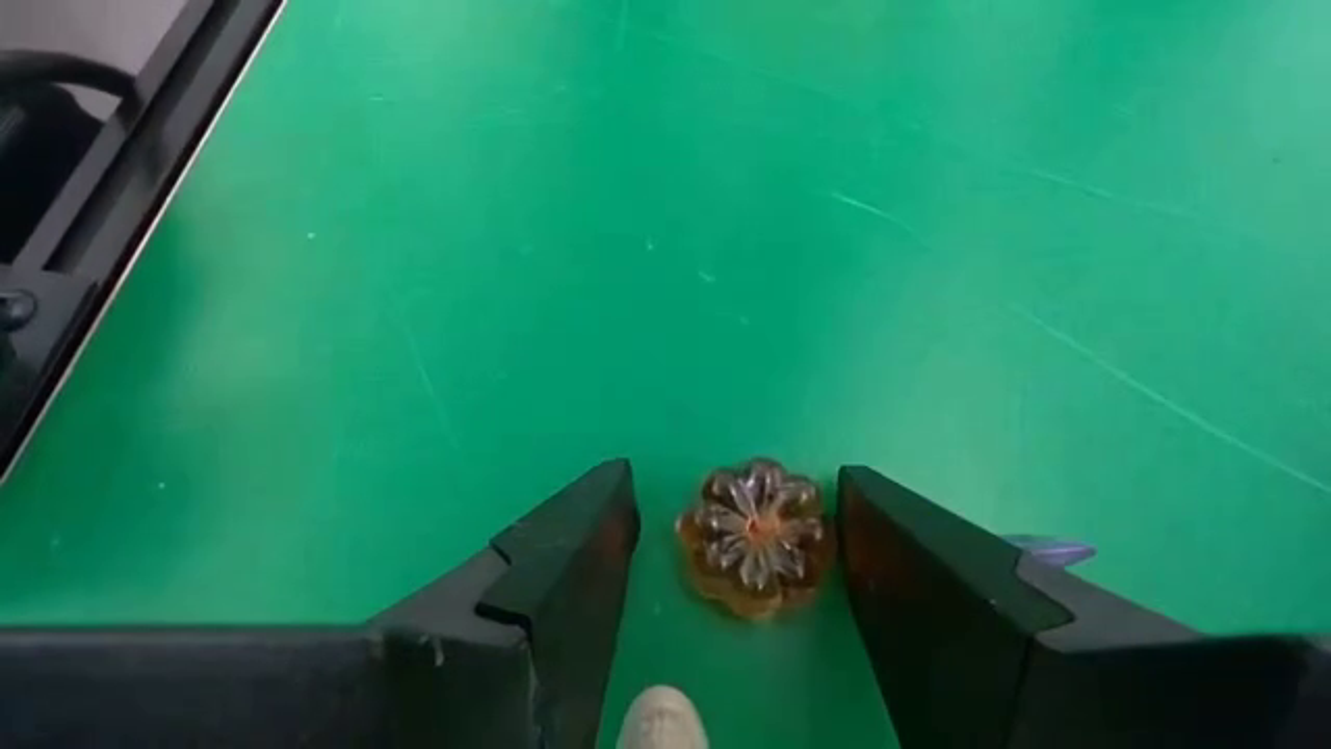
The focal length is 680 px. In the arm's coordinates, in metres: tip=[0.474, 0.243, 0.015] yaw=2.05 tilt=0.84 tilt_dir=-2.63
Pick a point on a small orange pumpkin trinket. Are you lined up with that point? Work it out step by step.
Small orange pumpkin trinket: pixel (753, 537)
Going straight down, the gripper lands at: (739, 492)
Gap right in the picture ~ 0.001 m
Gap up in the picture ~ -0.011 m
Picture right, in the arm's axes = (cos(yaw), sin(yaw)) = (cos(2.05), sin(2.05)) = (-0.461, 0.887)
Picture up, in the arm's axes = (-sin(yaw), cos(yaw)) = (-0.887, -0.461)
Move = gap right * picture right + gap up * picture up = 0.001 * (-0.461, 0.887) + (-0.011) * (-0.887, -0.461) = (0.009, 0.006) m
New position = tip + move = (0.474, 0.243) + (0.009, 0.006) = (0.483, 0.249) m
Distance to move = sqrt(0.009**2 + 0.006**2) = 0.011 m
Lined up (within 0.02 m)? 0.011 < 0.02, so yes
